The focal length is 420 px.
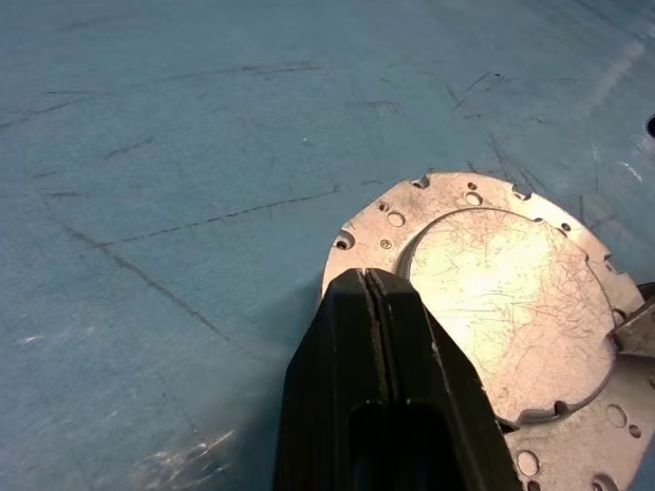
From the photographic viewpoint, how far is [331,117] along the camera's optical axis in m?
0.195

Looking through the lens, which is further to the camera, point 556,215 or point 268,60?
point 268,60

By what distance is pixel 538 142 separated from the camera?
0.230 meters

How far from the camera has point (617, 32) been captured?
15.38 inches

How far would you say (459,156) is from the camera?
7.96 inches

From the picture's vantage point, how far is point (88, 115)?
6.23 inches

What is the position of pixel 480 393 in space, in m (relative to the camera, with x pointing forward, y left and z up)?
(0.064, -0.024, -0.023)

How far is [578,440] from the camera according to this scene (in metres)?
0.094

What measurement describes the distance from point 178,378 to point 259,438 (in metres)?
0.027

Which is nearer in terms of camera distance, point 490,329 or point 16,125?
point 490,329

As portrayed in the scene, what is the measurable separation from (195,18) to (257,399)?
20.0 centimetres

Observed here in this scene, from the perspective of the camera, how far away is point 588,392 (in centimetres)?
10.0

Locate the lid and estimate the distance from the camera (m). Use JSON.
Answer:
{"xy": [499, 298], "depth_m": 0.109}

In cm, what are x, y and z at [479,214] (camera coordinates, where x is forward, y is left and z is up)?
(12.4, -4.5, 0.9)

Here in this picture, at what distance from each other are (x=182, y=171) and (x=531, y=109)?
21.2 cm

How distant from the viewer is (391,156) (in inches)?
7.44

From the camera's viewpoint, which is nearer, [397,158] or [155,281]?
[155,281]
